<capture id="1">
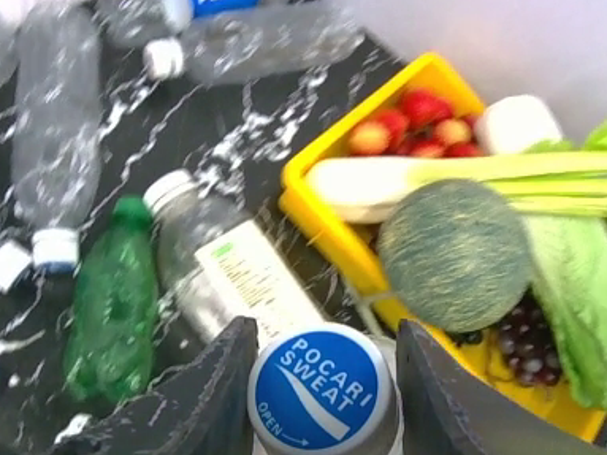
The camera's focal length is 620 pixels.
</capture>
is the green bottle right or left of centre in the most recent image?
Left
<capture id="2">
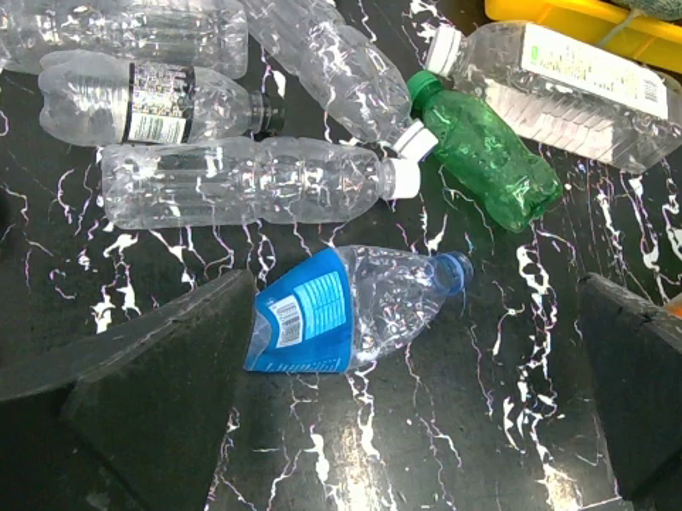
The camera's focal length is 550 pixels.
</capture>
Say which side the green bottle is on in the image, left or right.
Right
